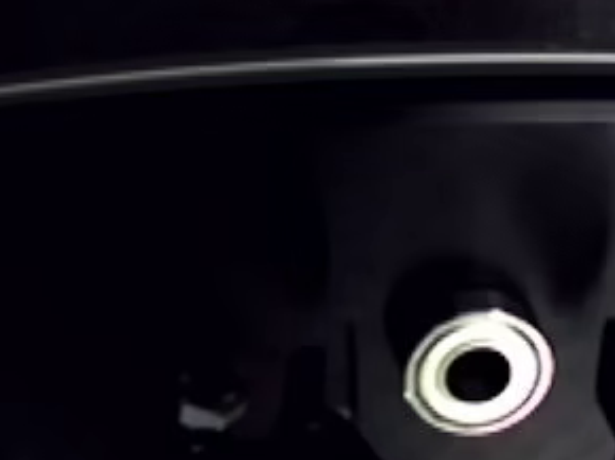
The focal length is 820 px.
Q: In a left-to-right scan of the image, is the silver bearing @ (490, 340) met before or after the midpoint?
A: after
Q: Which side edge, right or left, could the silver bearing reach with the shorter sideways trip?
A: right
